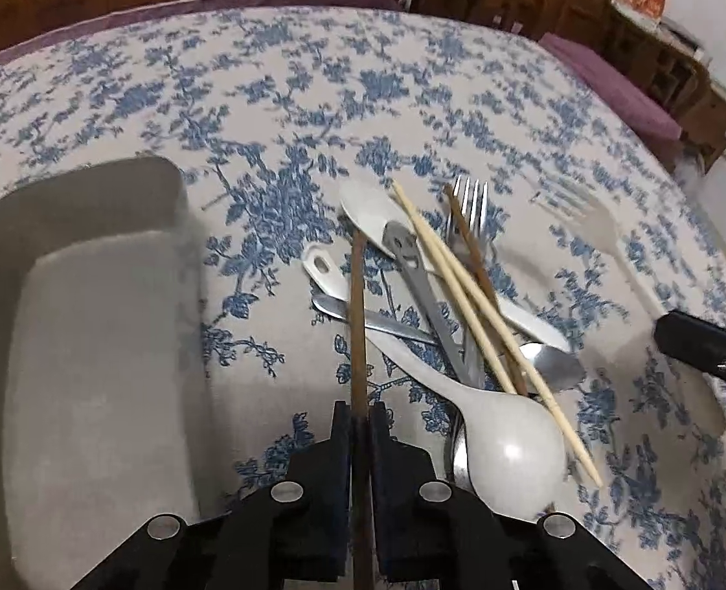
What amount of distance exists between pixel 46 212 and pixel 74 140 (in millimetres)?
136

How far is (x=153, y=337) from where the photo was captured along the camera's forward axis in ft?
0.567

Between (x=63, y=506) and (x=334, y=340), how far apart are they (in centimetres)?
15.5

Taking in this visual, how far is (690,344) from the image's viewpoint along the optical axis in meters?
0.125

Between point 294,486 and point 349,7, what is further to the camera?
point 349,7

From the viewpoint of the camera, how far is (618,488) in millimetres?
165

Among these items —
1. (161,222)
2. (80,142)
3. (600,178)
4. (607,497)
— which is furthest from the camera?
(600,178)

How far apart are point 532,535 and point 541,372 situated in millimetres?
144

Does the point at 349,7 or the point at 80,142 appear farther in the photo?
the point at 349,7

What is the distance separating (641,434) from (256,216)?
0.871ft

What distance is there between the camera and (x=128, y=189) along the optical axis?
0.581 ft

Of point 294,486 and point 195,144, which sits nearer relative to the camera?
point 294,486

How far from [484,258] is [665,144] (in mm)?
1095

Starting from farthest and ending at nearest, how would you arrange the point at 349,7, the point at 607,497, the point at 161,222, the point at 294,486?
the point at 349,7, the point at 161,222, the point at 607,497, the point at 294,486

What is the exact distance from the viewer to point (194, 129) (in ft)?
0.879

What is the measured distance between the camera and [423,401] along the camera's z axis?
7.08 inches

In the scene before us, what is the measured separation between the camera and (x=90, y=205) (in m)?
0.175

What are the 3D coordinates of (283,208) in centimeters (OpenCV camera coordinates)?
(-4.7, -5.2, 23.2)

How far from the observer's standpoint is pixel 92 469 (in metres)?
0.133

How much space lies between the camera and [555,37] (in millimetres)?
1026

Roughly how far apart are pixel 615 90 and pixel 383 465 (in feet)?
3.645

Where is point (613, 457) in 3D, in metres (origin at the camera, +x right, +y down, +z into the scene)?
(0.139, 0.088, 0.175)

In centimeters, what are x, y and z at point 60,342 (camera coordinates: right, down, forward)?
(-15.5, 2.2, 16.0)
